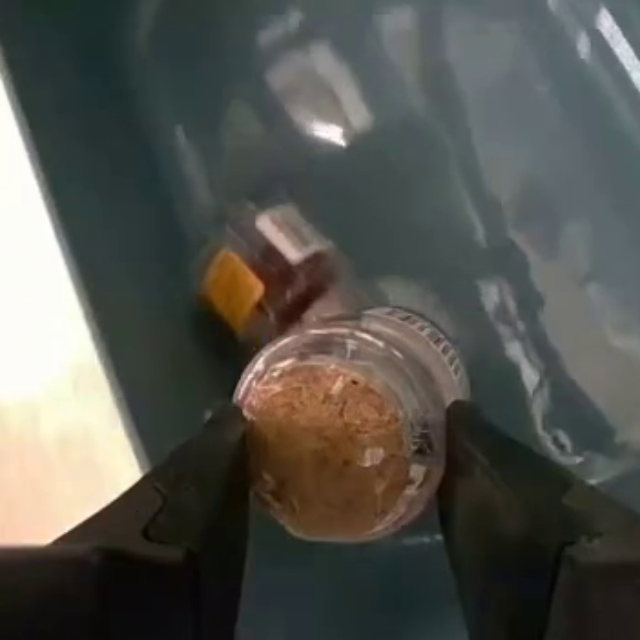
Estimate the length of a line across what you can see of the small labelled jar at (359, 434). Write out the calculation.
True size ~ 3.8 cm
Edges: (336, 318), (381, 537)
Size in pixels = sqrt((381 - 336)**2 + (537 - 318)**2) = 224 px
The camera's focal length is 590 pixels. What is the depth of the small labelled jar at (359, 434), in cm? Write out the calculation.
Depth = focal length * true size / size in pixels = 590 * 3.8 / 224 = 10.0 cm
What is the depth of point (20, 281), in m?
0.252
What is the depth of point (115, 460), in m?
0.223
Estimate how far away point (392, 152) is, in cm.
21.4
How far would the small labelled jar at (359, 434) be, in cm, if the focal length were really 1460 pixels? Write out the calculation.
Depth = focal length * true size / size in pixels = 1460 * 3.8 / 224 = 24.8 cm
